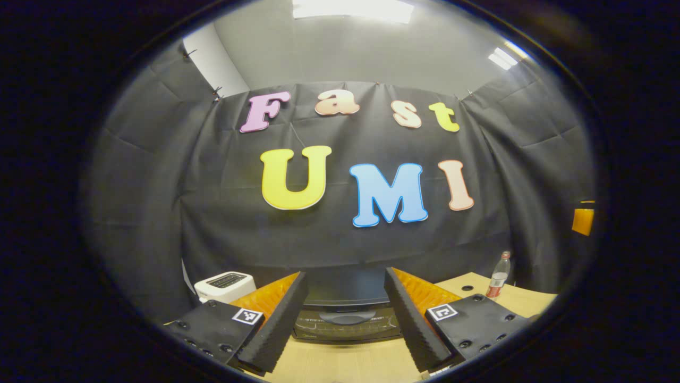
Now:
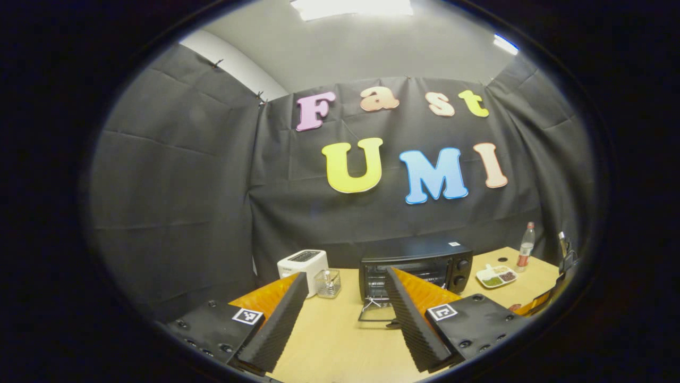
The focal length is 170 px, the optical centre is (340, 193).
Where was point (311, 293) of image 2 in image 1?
hidden
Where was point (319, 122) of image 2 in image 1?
[265, 124]
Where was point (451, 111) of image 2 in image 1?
[418, 123]
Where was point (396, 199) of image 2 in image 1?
[342, 220]
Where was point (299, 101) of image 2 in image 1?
[252, 99]
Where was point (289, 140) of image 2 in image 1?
[229, 142]
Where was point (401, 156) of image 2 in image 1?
[352, 170]
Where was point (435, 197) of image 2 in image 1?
[389, 219]
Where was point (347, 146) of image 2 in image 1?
[290, 153]
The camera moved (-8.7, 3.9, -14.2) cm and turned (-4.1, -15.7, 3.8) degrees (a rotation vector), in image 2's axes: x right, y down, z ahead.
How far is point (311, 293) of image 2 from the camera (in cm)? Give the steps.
Match in image 1: hidden, so can't triangulate
Estimated depth ≈ 54.7 cm
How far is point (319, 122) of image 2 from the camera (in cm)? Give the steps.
Match in image 1: (265, 124)
Lens distortion: too large to triangulate
Estimated depth ≈ 110.3 cm
